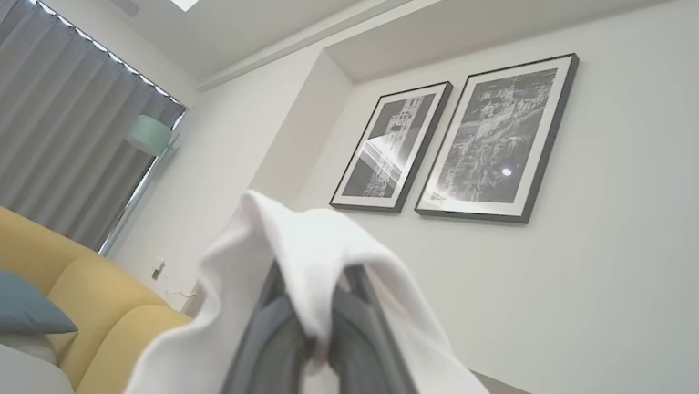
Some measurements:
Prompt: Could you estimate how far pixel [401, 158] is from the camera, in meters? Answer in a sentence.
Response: It's about 1.86 meters away.

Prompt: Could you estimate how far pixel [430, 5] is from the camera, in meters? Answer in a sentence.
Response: It's about 1.87 meters away.

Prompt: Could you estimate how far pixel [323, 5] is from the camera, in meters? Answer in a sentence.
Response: It's about 2.48 meters away.

